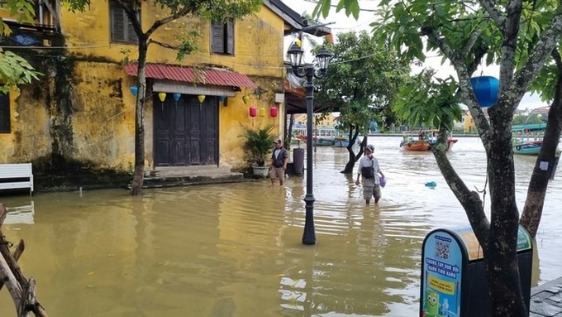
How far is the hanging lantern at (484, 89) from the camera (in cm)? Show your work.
Endpoints: (484, 75), (484, 107)
True size: about 26.1 cm
Size in the image = 107 - 75 = 32 px
Focal length: about 450 px
Distance = focal length * true size / size in the image = 450 * 26.1 / 32 = 367.0 cm
